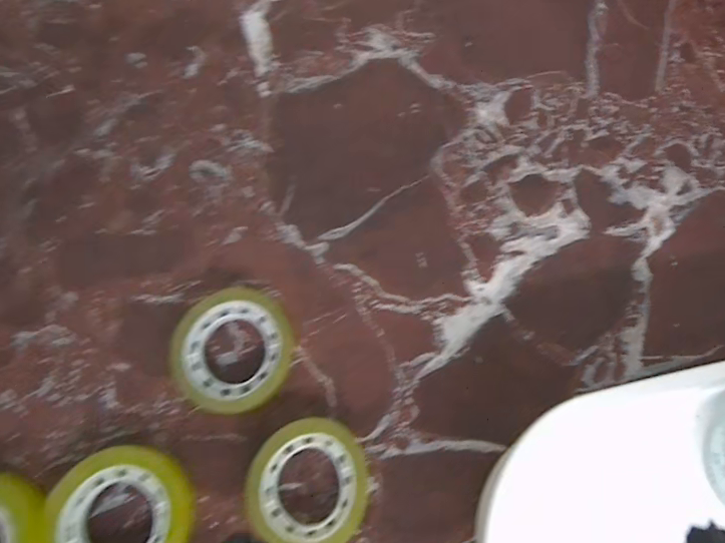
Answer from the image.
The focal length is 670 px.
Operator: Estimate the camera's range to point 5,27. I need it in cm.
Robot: about 32.5 centimeters
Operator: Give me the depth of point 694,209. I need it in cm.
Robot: about 33.2 centimeters
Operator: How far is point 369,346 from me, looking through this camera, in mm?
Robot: about 307 millimeters
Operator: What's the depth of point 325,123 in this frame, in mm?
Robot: about 327 millimeters
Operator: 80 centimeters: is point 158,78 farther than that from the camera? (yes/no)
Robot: no
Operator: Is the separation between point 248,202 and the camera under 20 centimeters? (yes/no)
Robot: no
